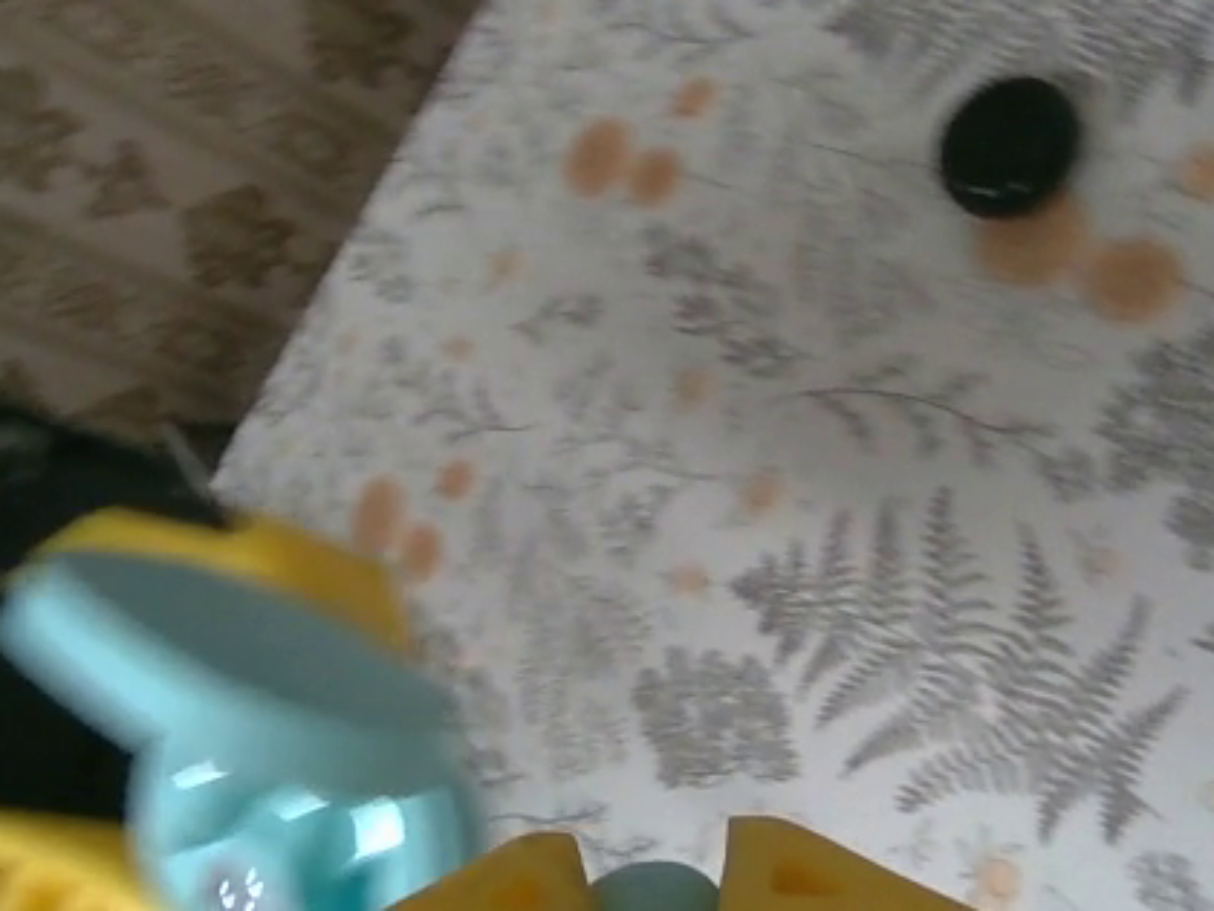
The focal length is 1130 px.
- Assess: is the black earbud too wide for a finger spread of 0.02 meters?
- Yes.
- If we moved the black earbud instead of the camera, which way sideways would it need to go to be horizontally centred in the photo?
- Left.
